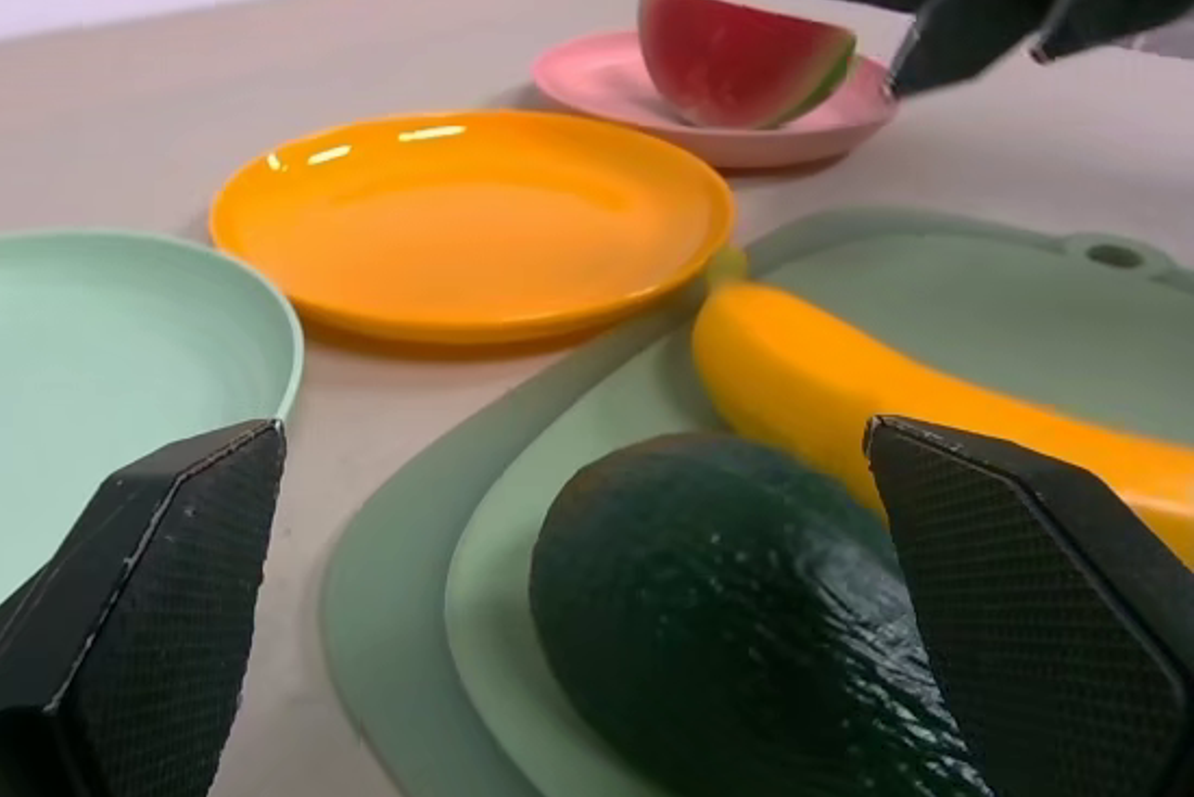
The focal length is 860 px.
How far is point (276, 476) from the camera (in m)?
0.102
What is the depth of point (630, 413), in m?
0.216
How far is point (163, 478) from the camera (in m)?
0.075
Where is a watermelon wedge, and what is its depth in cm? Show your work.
Pixel: (741, 57)
Endpoints: (640, 46), (834, 91)
Apparent size = sqrt((834 - 640)**2 + (91 - 46)**2) = 199 px
True size ~ 9.1 cm
Depth = focal length * true size / apparent size = 860 * 9.1 / 199 = 39.3 cm
